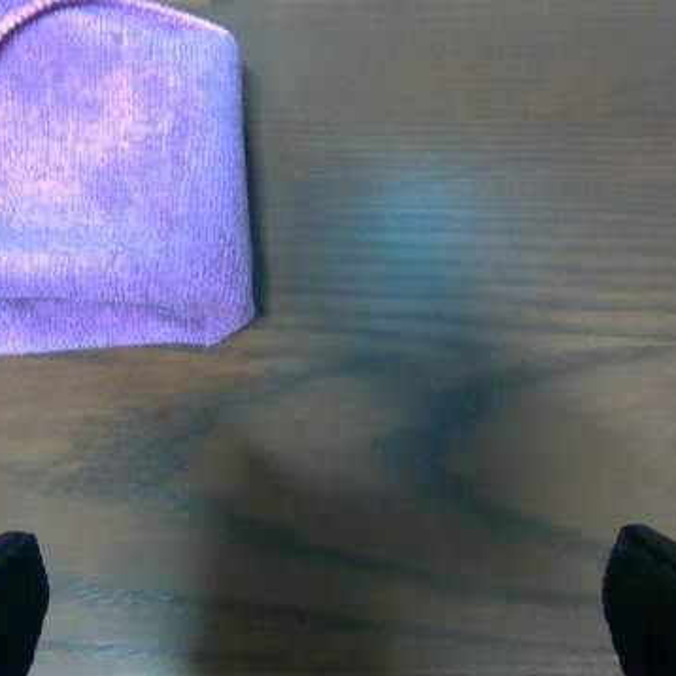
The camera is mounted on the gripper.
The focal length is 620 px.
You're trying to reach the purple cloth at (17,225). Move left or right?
left
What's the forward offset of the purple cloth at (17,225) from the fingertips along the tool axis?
12.2 cm
